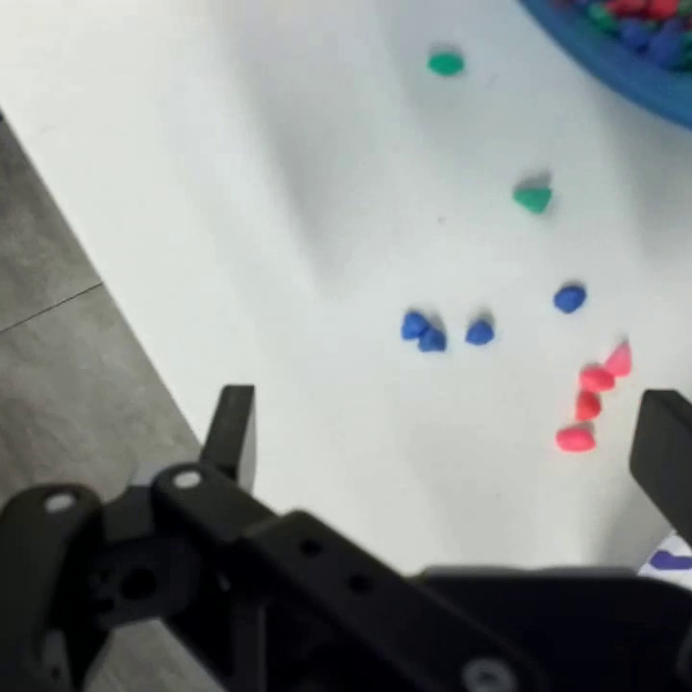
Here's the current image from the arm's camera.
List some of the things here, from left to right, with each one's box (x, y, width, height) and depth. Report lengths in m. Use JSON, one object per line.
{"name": "blue pebble", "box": [401, 310, 31, 30], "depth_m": 0.210}
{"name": "blue pebble", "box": [418, 327, 29, 26], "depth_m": 0.210}
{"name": "green pebble", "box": [428, 51, 37, 26], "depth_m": 0.184}
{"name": "blue pebble", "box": [465, 319, 30, 27], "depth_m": 0.210}
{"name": "green pebble", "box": [513, 187, 40, 28], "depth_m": 0.196}
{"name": "blue pebble", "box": [554, 284, 33, 30], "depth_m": 0.209}
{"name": "red pebble", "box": [556, 426, 40, 27], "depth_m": 0.229}
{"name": "red pebble", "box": [575, 391, 27, 30], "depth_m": 0.224}
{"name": "red pebble", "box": [580, 365, 35, 27], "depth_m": 0.220}

